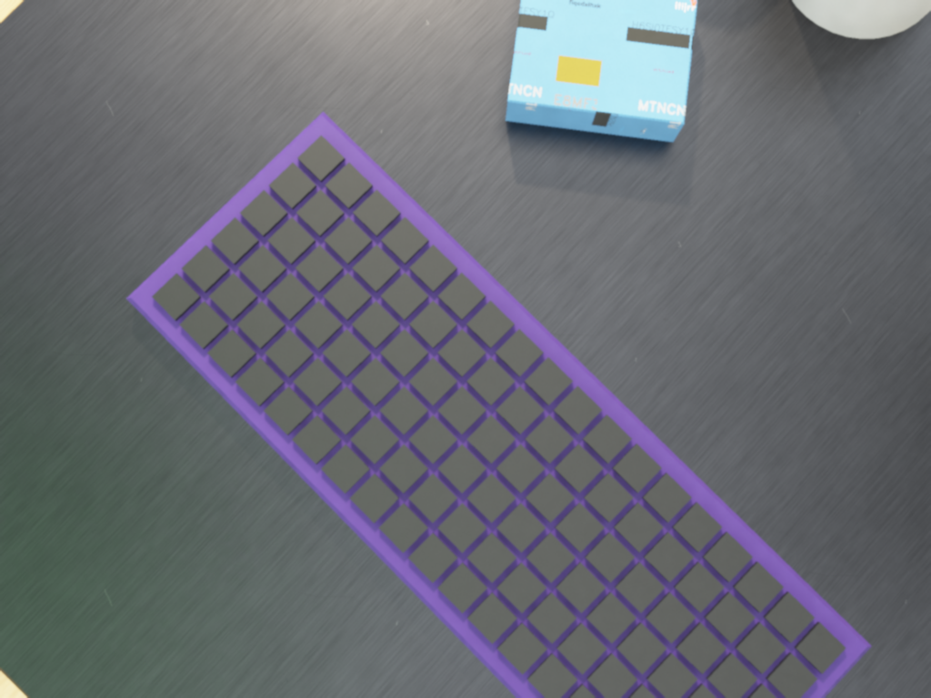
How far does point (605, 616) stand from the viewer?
0.465 metres

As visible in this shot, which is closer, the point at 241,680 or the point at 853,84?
the point at 241,680

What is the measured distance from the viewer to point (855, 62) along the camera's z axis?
1.695 ft

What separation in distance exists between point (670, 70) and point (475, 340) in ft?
0.518

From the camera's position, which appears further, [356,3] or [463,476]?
[356,3]

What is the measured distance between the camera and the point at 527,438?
0.475 meters

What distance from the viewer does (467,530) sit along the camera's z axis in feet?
1.541

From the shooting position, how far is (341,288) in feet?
1.589

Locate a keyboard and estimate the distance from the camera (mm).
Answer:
(479, 447), 475 mm

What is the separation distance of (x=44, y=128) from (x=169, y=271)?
10.3cm

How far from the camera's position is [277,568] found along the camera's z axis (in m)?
0.484

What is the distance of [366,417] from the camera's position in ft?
1.573

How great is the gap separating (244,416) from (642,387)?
18.9 cm

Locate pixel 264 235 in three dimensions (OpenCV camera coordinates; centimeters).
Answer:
(-9.6, -5.4, 48.9)

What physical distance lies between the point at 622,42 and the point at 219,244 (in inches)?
8.41

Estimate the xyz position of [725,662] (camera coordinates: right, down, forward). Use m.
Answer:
(0.116, 0.141, 0.462)

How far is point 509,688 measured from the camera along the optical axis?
46.5 centimetres
